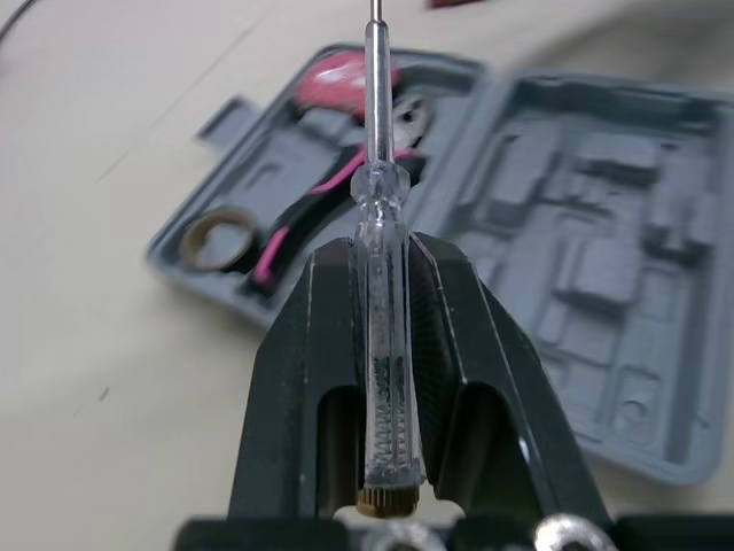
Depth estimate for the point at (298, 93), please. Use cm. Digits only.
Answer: 29.3
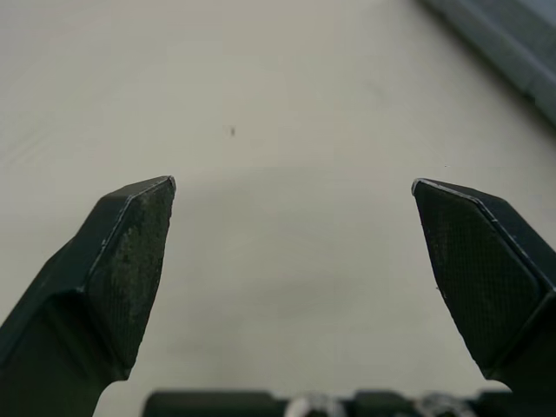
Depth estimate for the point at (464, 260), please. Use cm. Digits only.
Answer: 7.4
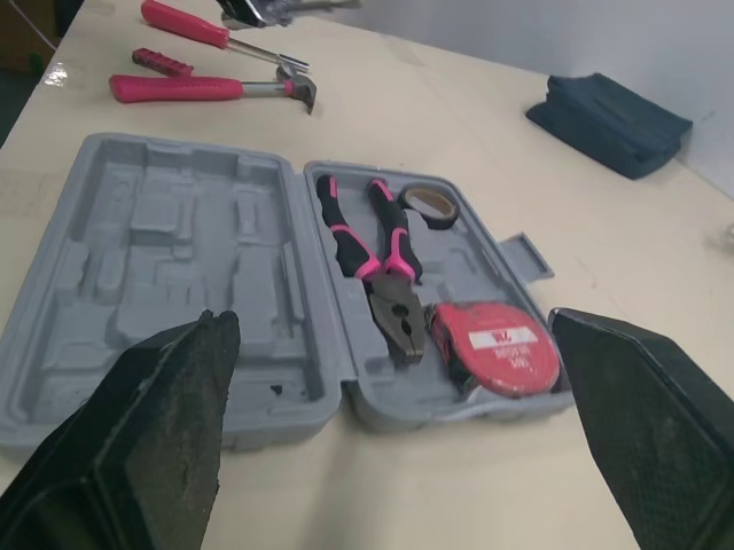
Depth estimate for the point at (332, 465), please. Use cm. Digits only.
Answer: 18.3
